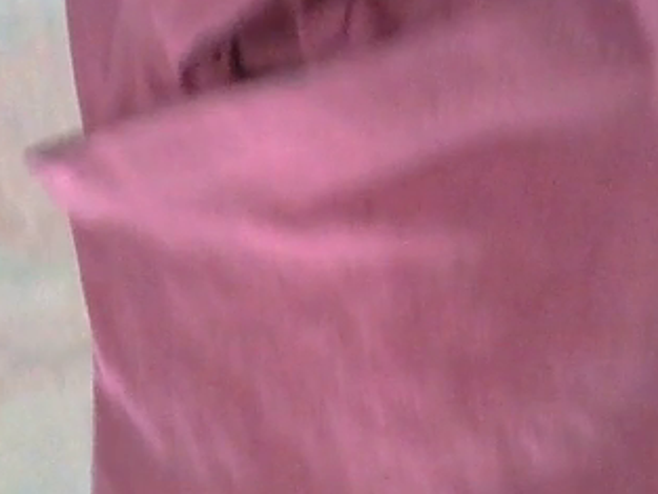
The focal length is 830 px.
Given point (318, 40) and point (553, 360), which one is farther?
point (318, 40)

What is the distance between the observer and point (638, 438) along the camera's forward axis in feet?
0.54

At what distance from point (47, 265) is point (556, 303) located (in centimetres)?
23.8

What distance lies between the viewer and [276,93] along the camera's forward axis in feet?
0.70

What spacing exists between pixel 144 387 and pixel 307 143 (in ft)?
0.41

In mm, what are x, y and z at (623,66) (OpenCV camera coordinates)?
(58, -36, 166)

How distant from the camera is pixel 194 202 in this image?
0.25 meters

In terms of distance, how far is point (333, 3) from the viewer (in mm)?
211

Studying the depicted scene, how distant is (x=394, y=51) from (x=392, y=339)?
0.07m

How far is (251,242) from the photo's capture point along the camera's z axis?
0.810 ft

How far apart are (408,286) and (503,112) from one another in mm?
49

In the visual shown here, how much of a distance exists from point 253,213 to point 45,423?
7.02 inches

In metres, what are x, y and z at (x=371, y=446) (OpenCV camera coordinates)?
(0.011, 0.054, 0.218)

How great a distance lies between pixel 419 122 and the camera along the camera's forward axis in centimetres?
20.1

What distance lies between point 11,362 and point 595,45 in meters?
0.30

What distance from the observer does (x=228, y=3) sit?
222mm

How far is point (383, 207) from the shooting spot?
0.692 feet

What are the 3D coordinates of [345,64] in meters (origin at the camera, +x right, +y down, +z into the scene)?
(0.004, -0.044, 0.205)

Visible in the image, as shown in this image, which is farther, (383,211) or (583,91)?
(383,211)

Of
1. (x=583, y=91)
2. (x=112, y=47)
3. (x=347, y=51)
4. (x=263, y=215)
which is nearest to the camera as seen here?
(x=583, y=91)

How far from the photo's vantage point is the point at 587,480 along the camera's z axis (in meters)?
0.17

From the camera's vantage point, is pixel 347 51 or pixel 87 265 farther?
pixel 87 265

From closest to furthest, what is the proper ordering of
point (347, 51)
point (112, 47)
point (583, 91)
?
point (583, 91), point (347, 51), point (112, 47)
